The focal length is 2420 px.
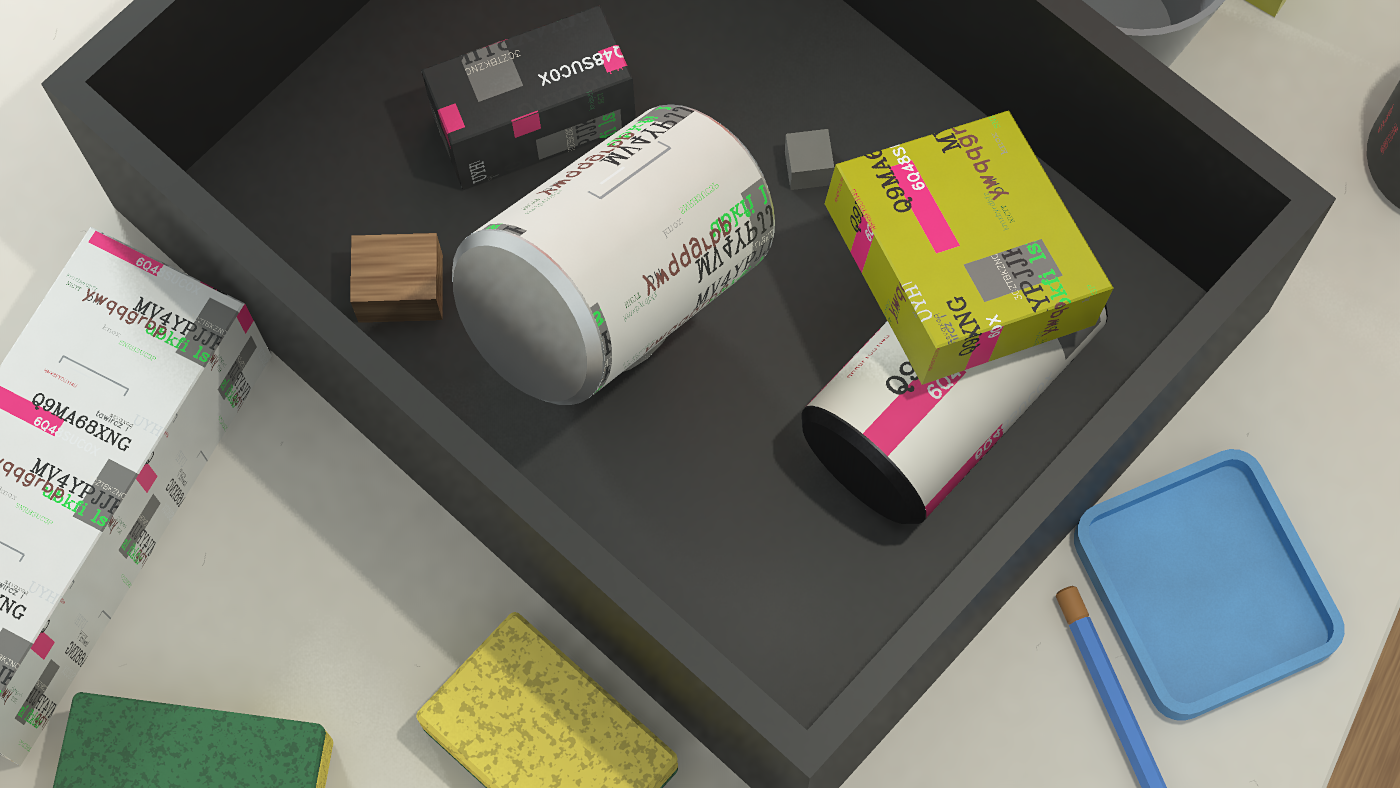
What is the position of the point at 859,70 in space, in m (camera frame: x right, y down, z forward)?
(0.070, -0.143, 1.068)

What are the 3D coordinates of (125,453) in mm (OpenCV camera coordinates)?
(-225, 23, 949)

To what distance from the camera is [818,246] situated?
3.414 ft

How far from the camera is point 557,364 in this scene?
884mm

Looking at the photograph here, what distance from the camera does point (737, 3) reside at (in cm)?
107.9

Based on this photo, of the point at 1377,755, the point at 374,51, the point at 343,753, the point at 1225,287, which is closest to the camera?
the point at 1225,287

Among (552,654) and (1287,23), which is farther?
(1287,23)

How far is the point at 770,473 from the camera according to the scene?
1007 mm

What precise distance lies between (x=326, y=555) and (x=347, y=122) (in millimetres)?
196

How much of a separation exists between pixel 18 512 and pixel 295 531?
116 millimetres

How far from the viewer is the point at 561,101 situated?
101.1 centimetres

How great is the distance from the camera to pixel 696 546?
997mm

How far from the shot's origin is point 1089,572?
39.04 inches

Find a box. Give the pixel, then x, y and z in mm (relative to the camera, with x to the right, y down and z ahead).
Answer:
(966, 246), at (102, -57, 929)

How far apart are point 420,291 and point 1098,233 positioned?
0.291m

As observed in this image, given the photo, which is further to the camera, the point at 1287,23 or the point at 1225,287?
the point at 1287,23

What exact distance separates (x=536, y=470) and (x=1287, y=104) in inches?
14.47

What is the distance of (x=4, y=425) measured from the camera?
95.3 cm
